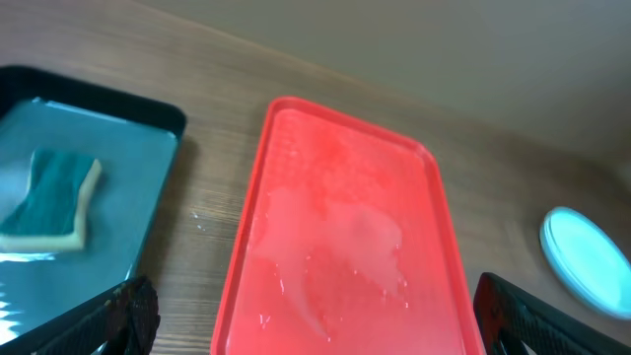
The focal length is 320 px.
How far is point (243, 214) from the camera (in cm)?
35.2
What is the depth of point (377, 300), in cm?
36.6
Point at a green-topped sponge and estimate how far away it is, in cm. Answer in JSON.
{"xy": [42, 228], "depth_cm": 25.7}
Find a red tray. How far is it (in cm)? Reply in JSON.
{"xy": [347, 282], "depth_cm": 36.4}
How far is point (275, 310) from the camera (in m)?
0.317
